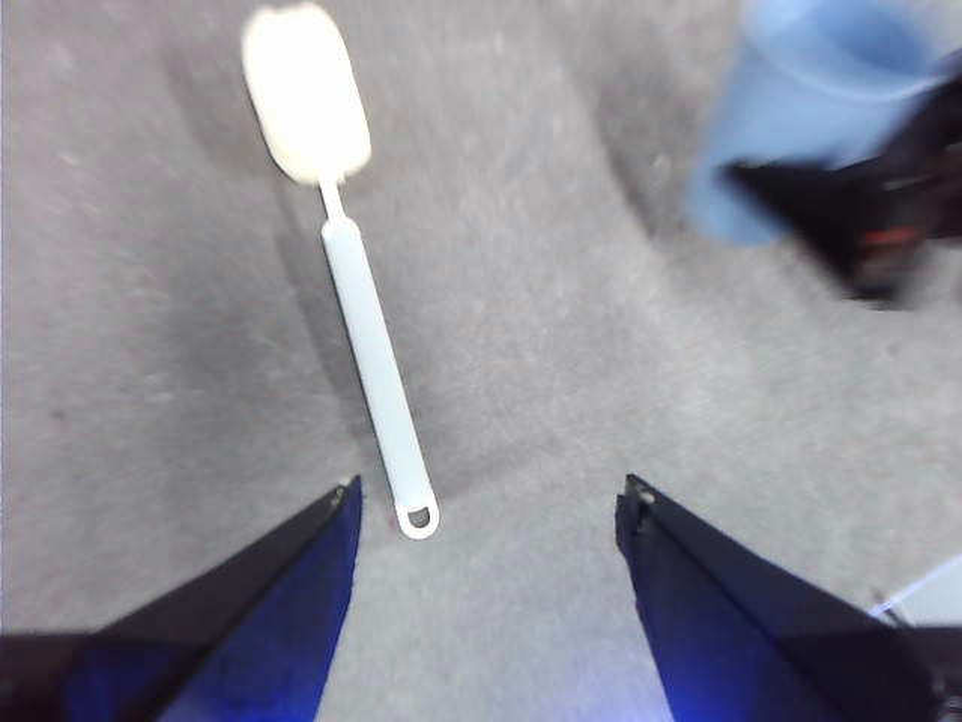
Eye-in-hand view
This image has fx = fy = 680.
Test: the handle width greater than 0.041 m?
nope
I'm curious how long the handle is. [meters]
about 0.171 m
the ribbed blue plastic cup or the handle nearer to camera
the ribbed blue plastic cup
